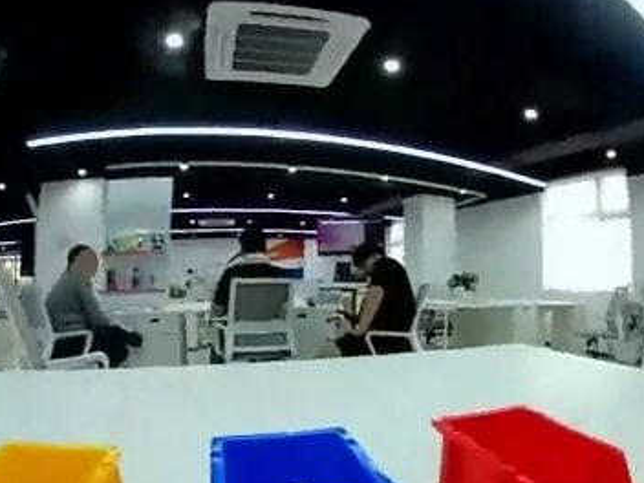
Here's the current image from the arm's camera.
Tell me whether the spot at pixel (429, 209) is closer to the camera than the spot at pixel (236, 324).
No.
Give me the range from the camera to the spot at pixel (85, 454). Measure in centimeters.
21 cm.
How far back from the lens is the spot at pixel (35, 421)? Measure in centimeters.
42 cm.
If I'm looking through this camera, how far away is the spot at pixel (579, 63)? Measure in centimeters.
242 cm.
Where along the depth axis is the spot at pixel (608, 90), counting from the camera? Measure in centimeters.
265 cm.
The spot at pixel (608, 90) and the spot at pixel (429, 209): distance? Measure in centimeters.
341 cm.
